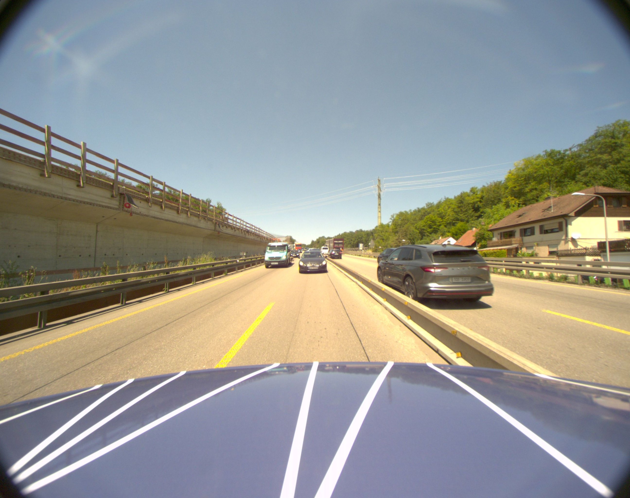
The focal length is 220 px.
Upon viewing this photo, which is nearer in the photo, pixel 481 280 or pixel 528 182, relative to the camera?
pixel 481 280

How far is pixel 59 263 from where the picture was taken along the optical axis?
344 inches

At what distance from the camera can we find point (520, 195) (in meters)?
71.3

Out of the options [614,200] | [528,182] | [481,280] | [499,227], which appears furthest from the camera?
[528,182]

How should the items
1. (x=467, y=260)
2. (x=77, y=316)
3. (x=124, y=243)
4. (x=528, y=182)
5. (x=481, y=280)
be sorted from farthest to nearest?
(x=528, y=182) → (x=124, y=243) → (x=77, y=316) → (x=467, y=260) → (x=481, y=280)

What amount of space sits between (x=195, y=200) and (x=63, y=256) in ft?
28.5

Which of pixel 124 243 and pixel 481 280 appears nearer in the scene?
pixel 481 280

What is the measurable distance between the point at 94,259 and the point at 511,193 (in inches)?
3899

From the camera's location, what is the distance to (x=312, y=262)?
13757 millimetres

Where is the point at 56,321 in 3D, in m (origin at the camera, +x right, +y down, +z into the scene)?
(-6.66, 1.80, 5.68)

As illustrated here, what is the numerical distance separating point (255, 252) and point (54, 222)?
1247 inches

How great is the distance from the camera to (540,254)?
29.8 meters

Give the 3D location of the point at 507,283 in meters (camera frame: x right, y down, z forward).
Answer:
(3.08, 0.52, 3.56)

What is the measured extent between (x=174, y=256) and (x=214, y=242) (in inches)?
267

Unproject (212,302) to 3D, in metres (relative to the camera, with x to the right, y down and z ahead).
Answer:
(-3.46, 1.69, 7.36)

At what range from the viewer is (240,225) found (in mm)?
27222

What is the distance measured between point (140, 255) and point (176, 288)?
440 cm

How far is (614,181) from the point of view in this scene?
45.1 meters

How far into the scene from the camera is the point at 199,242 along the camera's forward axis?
64.1 ft

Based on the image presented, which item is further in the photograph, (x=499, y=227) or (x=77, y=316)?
(x=499, y=227)

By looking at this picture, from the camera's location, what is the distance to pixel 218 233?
20.6m

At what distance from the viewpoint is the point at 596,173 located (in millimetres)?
56633

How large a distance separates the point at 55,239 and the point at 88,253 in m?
1.38
